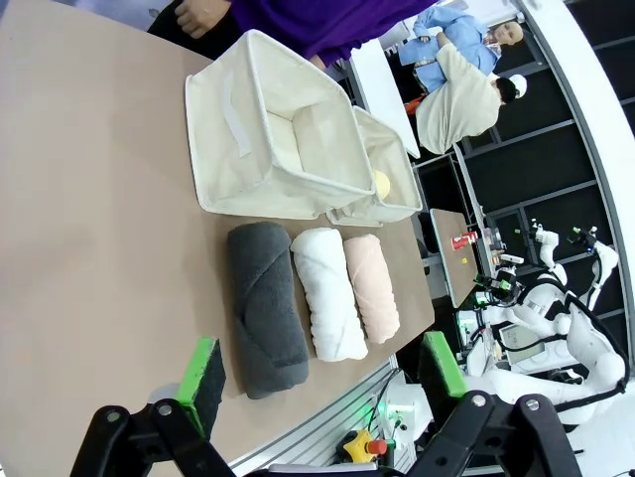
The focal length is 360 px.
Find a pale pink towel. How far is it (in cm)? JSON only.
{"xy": [367, 265], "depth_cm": 69.1}
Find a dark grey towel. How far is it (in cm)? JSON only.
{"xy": [272, 342], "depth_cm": 40.8}
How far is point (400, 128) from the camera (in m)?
1.485
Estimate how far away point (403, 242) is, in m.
1.062
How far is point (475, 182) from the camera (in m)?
3.749
